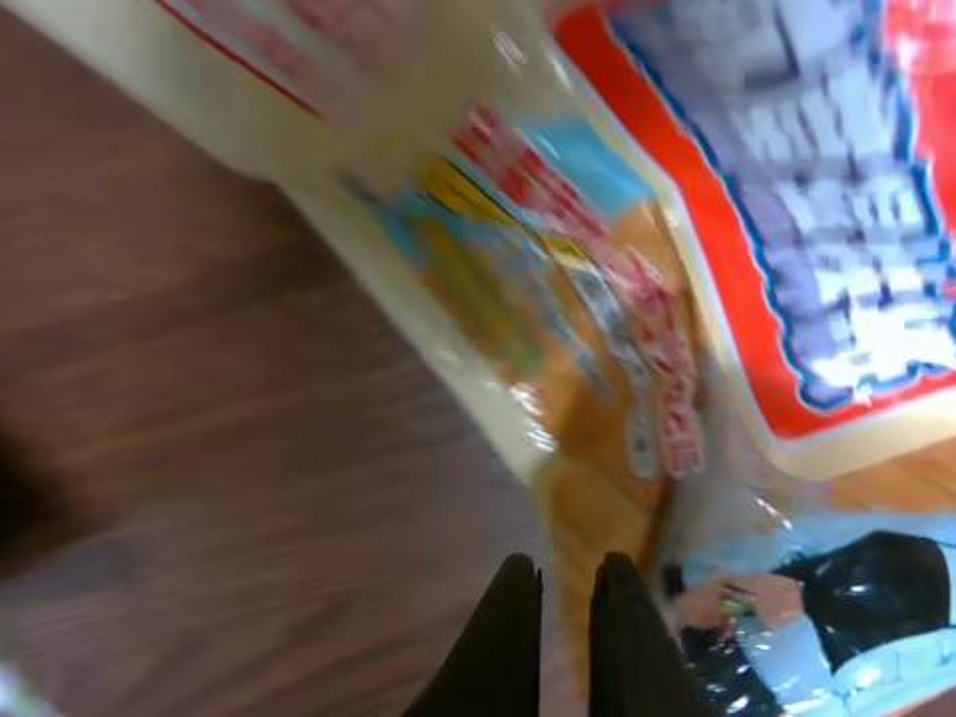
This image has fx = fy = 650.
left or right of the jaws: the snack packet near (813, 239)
Right.
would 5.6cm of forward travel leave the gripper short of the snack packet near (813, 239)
No.
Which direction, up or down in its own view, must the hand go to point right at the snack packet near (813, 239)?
Up.
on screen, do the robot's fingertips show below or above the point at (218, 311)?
Below.
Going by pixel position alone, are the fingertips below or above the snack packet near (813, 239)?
Below.
